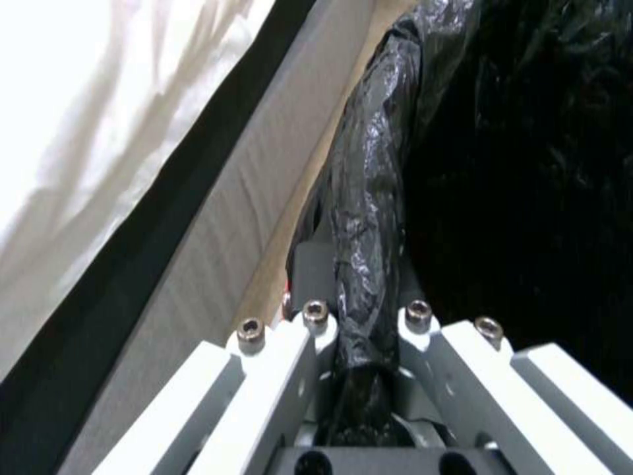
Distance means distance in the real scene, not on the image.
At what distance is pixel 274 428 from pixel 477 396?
4.4 centimetres

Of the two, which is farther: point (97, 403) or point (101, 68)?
point (97, 403)

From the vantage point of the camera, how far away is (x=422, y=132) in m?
0.14

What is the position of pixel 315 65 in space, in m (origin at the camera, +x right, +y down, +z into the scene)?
(-0.002, -0.286, 0.714)

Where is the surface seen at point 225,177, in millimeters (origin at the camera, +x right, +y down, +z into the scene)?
(-135, -67, 476)

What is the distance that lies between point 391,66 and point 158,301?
35.8 centimetres

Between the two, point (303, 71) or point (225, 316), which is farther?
point (303, 71)

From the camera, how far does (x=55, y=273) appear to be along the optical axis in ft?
0.75

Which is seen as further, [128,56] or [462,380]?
[128,56]

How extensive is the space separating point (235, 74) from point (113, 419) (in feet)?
1.20

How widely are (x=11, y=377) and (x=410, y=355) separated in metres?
0.30

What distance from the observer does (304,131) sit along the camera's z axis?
2.298ft

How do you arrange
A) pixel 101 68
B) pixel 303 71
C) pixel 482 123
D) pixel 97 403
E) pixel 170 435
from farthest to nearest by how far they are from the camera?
pixel 303 71, pixel 97 403, pixel 101 68, pixel 482 123, pixel 170 435

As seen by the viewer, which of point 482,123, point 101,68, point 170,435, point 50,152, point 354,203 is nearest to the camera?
point 170,435

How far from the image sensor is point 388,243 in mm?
96

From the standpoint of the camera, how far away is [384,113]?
113mm

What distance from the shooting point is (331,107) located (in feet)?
2.70

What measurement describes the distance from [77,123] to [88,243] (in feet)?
0.23

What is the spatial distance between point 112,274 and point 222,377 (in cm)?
30.0

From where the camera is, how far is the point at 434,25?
131mm

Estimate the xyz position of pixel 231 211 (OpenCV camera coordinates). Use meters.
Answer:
(-0.134, -0.030, 0.506)

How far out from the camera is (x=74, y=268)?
0.801 feet

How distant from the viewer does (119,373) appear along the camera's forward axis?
13.24 inches
